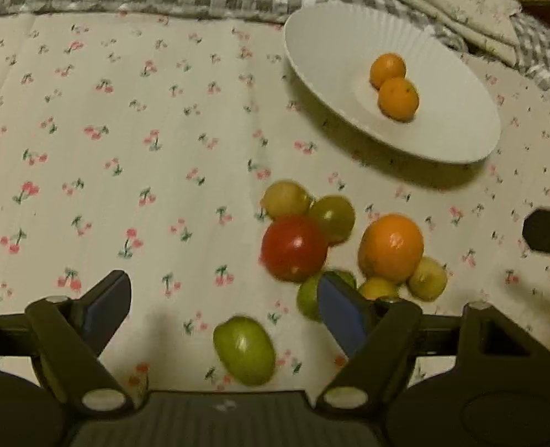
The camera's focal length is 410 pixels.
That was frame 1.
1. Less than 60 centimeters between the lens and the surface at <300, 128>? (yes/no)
Yes
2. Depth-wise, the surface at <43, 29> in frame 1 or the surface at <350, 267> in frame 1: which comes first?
The surface at <350, 267> in frame 1
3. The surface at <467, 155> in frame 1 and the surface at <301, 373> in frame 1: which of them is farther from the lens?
The surface at <467, 155> in frame 1
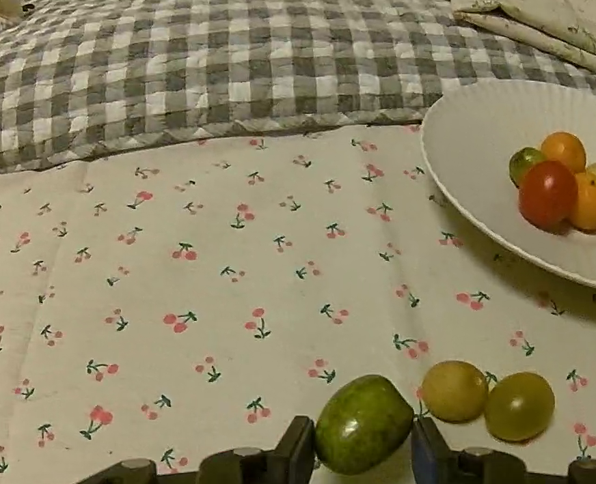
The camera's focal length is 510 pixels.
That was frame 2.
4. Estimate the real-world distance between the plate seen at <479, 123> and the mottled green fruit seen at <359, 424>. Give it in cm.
Approximately 25.3 centimeters
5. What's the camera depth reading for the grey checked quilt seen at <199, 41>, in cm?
Approximately 36.5 centimeters
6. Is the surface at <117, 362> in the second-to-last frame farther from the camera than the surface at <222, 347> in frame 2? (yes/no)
No
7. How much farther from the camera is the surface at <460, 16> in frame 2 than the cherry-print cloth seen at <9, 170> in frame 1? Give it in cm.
16.1 centimeters
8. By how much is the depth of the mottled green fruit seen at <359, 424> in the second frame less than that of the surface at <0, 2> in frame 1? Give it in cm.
15.1 centimeters
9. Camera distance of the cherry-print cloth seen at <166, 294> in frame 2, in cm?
Approximately 26.5 centimeters
